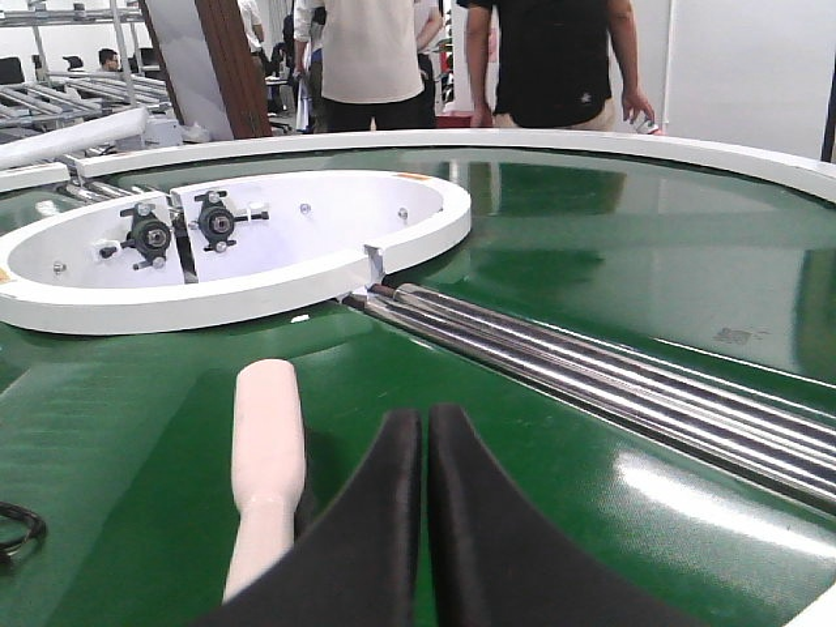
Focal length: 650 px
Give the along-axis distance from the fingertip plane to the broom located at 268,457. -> 17.4 cm.
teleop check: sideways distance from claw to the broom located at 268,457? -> Left: 7.3 cm.
